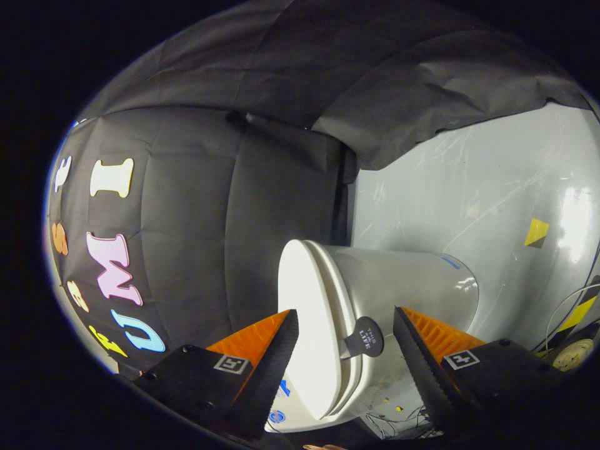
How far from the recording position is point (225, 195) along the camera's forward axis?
660 millimetres

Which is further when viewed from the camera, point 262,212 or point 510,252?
point 262,212

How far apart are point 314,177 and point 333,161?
120 millimetres

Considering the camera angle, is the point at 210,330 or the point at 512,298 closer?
the point at 512,298

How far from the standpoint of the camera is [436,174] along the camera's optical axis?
0.41 m

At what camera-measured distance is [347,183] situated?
82.1cm

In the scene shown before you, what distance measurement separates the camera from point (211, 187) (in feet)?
2.11

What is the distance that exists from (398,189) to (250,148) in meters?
0.52

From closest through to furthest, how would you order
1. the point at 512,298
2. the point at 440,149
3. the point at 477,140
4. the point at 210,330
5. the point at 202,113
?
the point at 512,298
the point at 477,140
the point at 440,149
the point at 202,113
the point at 210,330

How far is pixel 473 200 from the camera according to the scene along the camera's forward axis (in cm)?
30.4

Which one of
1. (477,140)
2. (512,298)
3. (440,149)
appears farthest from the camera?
(440,149)

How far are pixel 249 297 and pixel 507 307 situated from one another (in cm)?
80.2

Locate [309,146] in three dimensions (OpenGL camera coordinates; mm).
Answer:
(22, 348, -743)

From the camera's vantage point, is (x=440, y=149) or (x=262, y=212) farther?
(x=262, y=212)

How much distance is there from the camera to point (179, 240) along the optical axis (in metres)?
0.64

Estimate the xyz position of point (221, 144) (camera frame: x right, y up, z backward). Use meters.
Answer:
(-0.290, 0.320, -0.633)

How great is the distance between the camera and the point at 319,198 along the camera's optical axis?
761 millimetres

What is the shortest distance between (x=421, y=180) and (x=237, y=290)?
0.74 metres

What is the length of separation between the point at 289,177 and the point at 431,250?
0.54m

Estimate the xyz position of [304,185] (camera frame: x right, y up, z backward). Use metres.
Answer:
(0.011, 0.166, -0.739)

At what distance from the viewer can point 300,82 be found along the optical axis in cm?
46.6

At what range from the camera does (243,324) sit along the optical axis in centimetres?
74.9

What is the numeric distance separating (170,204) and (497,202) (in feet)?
2.94
